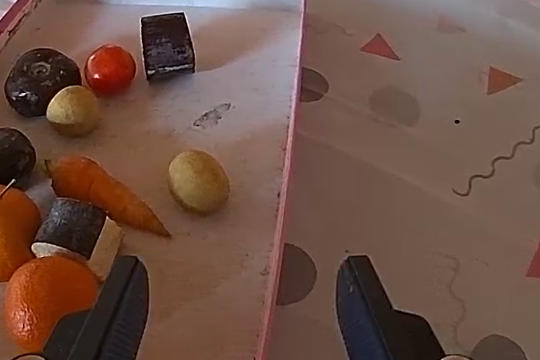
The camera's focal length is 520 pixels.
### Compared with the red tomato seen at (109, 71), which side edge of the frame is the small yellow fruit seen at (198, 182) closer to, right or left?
Right.

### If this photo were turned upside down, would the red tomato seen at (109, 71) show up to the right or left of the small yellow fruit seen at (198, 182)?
Right.

